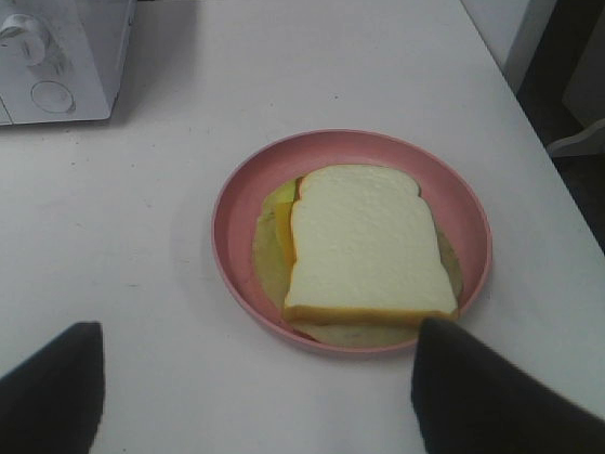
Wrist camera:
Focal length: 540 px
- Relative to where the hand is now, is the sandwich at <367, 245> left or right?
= right
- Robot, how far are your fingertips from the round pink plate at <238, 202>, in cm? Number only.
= 33.1
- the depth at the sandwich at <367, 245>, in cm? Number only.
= 37.2
